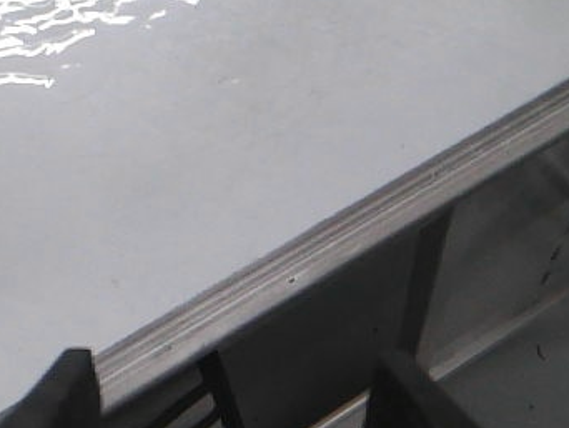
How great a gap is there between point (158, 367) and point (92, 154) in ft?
0.254

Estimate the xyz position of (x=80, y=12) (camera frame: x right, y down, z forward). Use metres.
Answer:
(-0.062, -0.062, 0.246)

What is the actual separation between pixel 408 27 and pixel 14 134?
0.465ft

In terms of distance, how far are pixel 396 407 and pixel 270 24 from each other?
0.193 metres

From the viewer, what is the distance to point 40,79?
0.806 feet

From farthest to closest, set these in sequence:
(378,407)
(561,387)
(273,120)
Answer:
(561,387)
(273,120)
(378,407)

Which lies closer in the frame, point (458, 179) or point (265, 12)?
point (265, 12)

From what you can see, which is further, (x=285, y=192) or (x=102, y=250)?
(x=285, y=192)

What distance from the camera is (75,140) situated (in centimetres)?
25.4

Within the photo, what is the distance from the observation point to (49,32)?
0.243 m

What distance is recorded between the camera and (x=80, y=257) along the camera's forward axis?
0.866 ft

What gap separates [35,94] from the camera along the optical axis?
0.807ft

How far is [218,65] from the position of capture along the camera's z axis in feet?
0.879

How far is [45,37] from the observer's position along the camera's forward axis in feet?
0.799

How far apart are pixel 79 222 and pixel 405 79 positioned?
0.415ft

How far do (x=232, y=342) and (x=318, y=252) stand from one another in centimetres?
4.5

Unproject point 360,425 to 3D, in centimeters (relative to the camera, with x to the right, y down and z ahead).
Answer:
(6.1, 17.2, 68.6)

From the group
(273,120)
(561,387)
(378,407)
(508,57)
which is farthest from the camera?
(561,387)

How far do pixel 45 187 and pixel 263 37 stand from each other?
87 mm

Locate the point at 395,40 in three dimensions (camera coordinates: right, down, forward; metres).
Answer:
(0.039, -0.062, 0.292)

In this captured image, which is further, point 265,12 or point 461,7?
point 461,7

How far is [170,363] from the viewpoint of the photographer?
283 mm

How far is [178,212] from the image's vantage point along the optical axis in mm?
275
